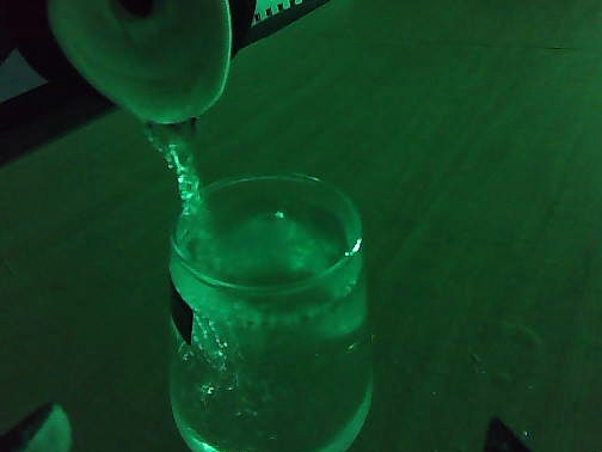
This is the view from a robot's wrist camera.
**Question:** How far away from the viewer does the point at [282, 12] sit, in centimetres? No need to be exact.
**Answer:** Approx. 101 centimetres

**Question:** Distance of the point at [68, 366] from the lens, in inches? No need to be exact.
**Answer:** Approx. 16 inches

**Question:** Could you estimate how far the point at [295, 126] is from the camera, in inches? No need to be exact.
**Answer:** Approx. 26 inches

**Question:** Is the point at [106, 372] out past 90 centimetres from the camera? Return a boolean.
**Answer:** False

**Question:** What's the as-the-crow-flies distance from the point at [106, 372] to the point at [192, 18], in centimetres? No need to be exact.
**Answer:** Approx. 32 centimetres

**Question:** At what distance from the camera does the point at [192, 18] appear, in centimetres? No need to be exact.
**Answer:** Approx. 14 centimetres

